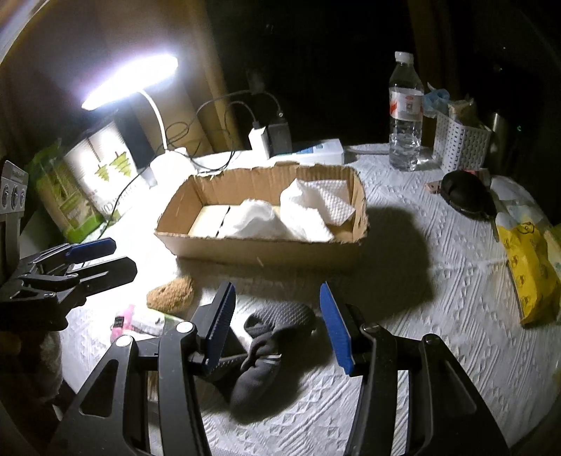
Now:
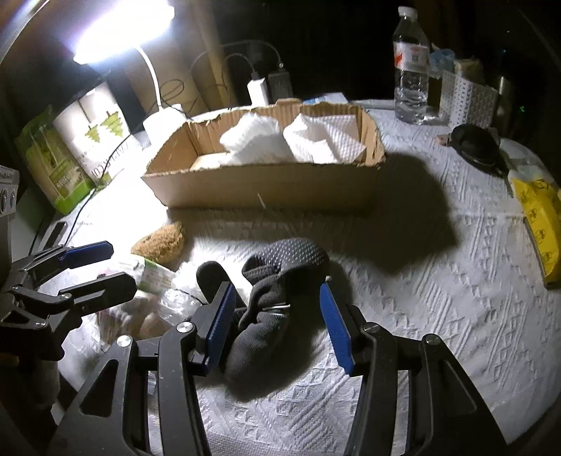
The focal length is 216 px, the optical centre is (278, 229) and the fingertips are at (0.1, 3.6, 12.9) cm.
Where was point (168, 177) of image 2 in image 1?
[178, 238]
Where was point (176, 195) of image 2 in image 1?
[184, 249]
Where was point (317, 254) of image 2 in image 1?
[305, 315]
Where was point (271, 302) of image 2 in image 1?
[266, 352]
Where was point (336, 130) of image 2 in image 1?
[328, 194]
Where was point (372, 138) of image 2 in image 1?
[360, 205]
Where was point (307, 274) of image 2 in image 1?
[295, 333]
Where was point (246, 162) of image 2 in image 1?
[247, 237]
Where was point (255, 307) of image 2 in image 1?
[254, 355]
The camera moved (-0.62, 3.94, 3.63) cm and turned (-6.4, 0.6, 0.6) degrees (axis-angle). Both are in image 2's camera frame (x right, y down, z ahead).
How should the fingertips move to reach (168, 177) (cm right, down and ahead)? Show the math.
Same point in image 1: (178, 238)
Lens distortion: too large to triangulate
Depth ≈ 20.0 cm
Right of the camera ≈ -11.4 cm
Down from the camera ≈ -5.4 cm
Offset = (right, down, depth) − fingertips = (-11.4, -5.4, 20.0) − (0.1, 3.6, 12.9) = (-11.5, -9.0, 7.1) cm
Is that point where the fingertips would close? no
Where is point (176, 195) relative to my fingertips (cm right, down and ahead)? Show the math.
Same point in image 1: (184, 249)
Lens distortion: too large to triangulate
Depth ≈ 23.5 cm
Right of the camera ≈ -12.2 cm
Down from the camera ≈ -4.0 cm
Offset = (right, down, depth) − fingertips = (-12.2, -4.0, 23.5) − (0.1, 3.6, 12.9) = (-12.3, -7.6, 10.6) cm
Is that point where the fingertips would close? no
